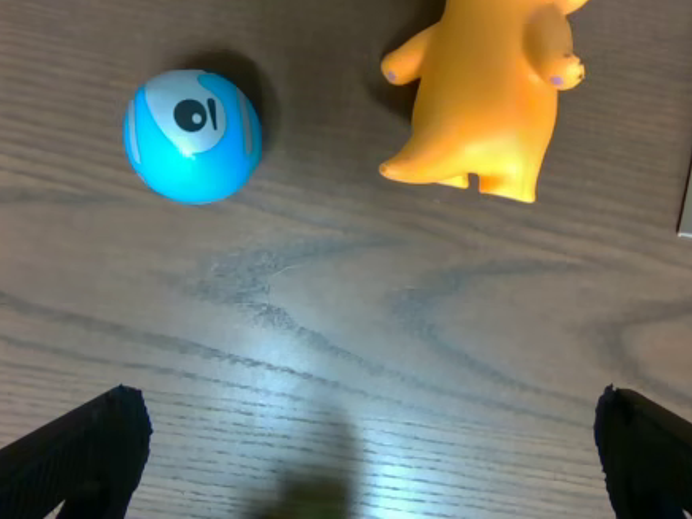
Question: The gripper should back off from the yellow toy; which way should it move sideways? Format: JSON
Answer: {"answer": "left"}

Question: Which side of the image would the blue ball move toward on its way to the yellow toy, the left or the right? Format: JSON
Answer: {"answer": "right"}

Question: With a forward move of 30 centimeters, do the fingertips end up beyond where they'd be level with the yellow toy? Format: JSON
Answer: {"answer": true}

